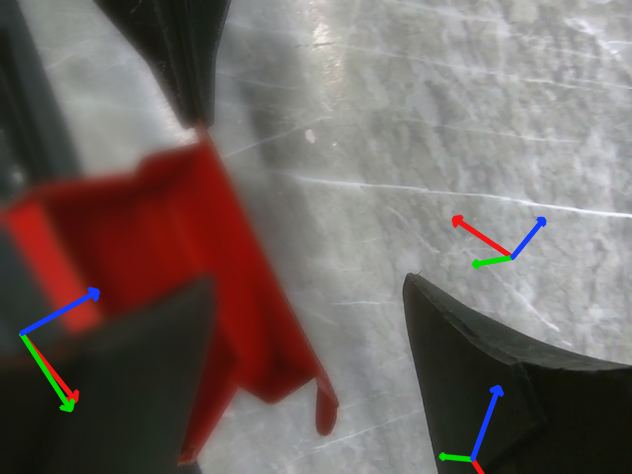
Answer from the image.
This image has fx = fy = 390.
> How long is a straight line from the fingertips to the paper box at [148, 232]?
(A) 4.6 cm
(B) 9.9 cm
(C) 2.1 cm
(B) 9.9 cm
